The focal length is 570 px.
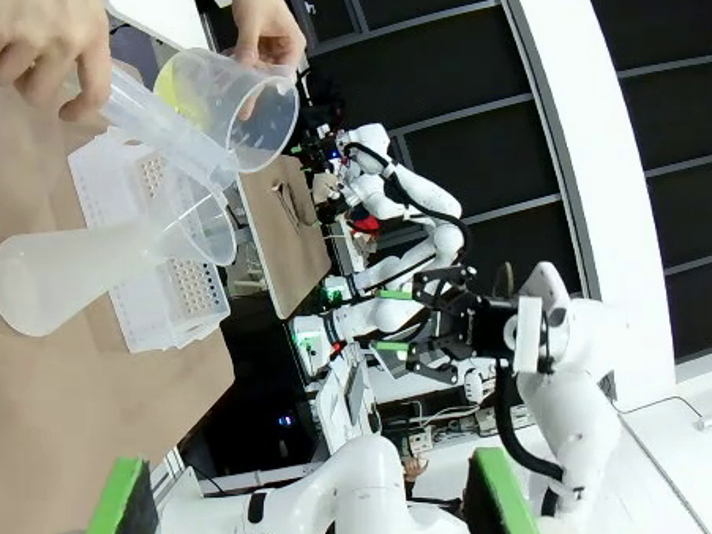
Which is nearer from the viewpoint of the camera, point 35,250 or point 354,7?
point 35,250

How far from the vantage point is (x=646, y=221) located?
4221 mm

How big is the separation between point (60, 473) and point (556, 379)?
582 mm

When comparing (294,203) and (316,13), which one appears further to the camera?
(316,13)

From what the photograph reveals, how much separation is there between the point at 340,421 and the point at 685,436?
9.439 ft

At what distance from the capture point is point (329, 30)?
4.476 metres

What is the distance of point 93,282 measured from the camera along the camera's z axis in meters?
0.479

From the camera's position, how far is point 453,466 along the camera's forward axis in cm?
400.6

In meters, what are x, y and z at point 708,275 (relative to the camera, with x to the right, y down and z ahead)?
(2.990, 0.022, 4.225)

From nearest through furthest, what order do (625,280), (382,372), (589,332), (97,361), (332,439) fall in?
(97,361) < (589,332) < (332,439) < (382,372) < (625,280)

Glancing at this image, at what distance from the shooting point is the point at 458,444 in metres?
4.316

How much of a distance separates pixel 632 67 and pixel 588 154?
0.835m

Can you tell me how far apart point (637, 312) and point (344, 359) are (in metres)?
3.041

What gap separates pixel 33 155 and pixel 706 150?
486.5 centimetres

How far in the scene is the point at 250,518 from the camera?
799 mm

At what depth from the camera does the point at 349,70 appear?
4.488 meters

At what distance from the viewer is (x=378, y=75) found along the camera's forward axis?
4482 mm

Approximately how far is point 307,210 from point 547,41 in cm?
274.7

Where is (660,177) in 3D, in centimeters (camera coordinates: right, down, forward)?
(247.2, -75.1, 416.4)

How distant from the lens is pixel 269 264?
188.5cm

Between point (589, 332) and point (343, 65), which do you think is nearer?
point (589, 332)

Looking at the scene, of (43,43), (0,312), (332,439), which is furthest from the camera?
(332,439)

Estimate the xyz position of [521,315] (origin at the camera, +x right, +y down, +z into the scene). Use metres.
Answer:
(0.168, 0.047, 0.561)
